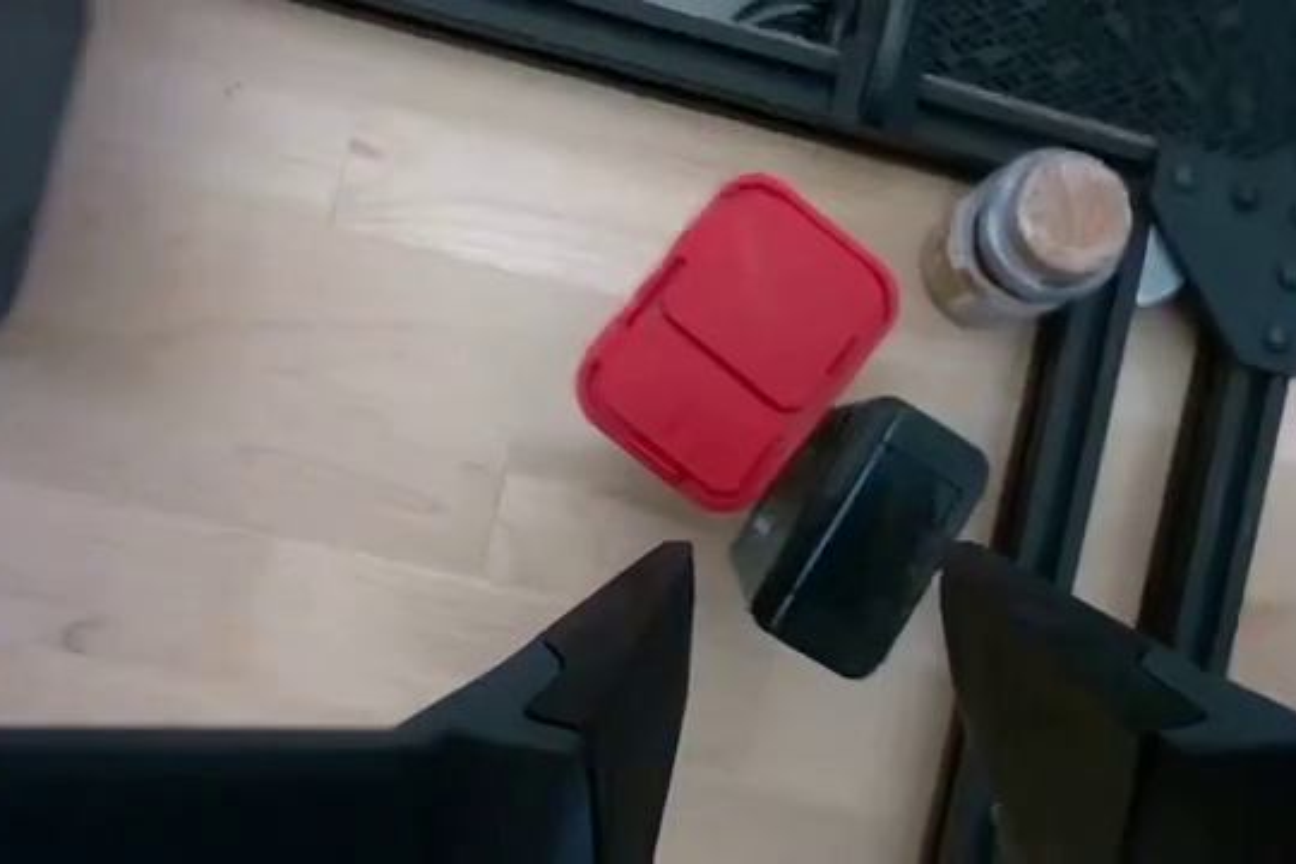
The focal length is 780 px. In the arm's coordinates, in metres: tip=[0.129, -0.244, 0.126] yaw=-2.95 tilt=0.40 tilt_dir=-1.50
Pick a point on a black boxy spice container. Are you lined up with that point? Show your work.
Black boxy spice container: pixel (865, 507)
Going straight down, the gripper lands at: (777, 531)
Gap right in the picture ≈ 0.017 m
Gap up in the picture ≈ 0.005 m
Picture right, in the arm's axes = (cos(yaw), sin(yaw)) = (cos(-2.95), sin(-2.95)) = (-0.982, -0.190)
Picture up, in the arm's axes = (-sin(yaw), cos(yaw)) = (0.190, -0.982)
Move = gap right · picture right + gap up · picture up = 0.017 · (-0.982, -0.190) + 0.005 · (0.190, -0.982) = (-0.016, -0.008) m
Target = tip + move = (0.129, -0.244) + (-0.016, -0.008) = (0.113, -0.252) m
Distance to move = √((-0.016)² + (-0.008)²) = 0.018 m
Lined up (within 0.02 m)? 0.018 < 0.02, so yes
